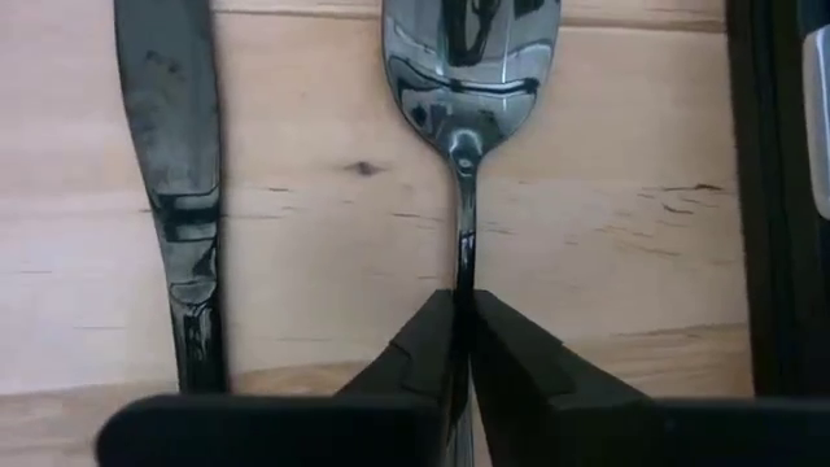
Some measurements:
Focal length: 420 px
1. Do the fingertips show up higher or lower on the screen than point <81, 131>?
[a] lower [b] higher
a
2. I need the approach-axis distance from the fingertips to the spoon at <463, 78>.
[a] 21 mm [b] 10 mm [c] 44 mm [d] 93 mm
b
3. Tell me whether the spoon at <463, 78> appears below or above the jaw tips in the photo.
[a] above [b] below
a
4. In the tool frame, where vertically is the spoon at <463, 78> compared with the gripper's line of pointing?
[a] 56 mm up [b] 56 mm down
a
